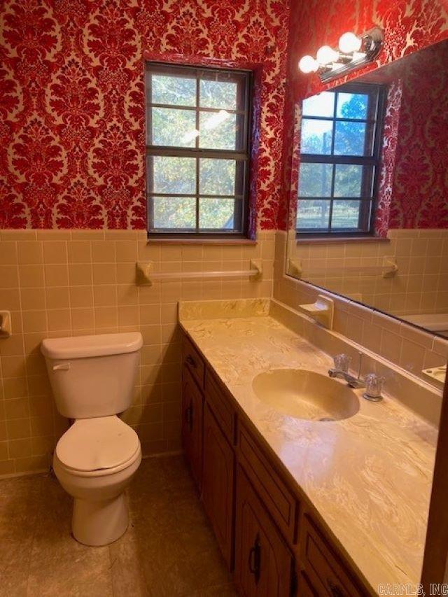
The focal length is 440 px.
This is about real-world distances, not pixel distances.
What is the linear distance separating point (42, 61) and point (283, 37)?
1.22 m

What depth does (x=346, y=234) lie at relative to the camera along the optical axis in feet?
6.25

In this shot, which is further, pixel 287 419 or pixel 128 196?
pixel 128 196

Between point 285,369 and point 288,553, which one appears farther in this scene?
point 285,369

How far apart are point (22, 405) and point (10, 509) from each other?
508 millimetres

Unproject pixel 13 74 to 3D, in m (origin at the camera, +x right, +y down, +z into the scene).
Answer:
(-0.97, -1.03, 2.02)

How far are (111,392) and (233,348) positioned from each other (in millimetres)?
709

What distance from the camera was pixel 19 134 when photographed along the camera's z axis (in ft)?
6.80

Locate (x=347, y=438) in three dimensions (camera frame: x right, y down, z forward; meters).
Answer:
(0.35, 0.40, 1.24)

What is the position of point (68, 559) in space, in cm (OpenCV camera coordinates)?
(-67, 113, 189)

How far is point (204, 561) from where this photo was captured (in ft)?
6.15

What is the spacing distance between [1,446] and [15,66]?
75.6 inches

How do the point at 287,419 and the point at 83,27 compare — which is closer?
the point at 287,419

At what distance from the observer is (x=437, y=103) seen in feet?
4.47

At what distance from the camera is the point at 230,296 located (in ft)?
8.33

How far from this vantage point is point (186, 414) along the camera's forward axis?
2412 mm

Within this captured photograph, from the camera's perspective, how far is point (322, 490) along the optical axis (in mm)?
1010

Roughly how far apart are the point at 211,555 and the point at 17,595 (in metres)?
0.78

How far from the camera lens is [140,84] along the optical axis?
2176 millimetres

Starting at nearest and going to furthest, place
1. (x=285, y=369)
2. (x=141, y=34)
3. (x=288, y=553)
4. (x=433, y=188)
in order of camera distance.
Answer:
(x=288, y=553)
(x=433, y=188)
(x=285, y=369)
(x=141, y=34)

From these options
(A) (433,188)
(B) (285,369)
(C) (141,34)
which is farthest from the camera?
(C) (141,34)

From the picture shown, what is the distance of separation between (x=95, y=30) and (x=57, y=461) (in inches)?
78.1

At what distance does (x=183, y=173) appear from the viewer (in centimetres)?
246
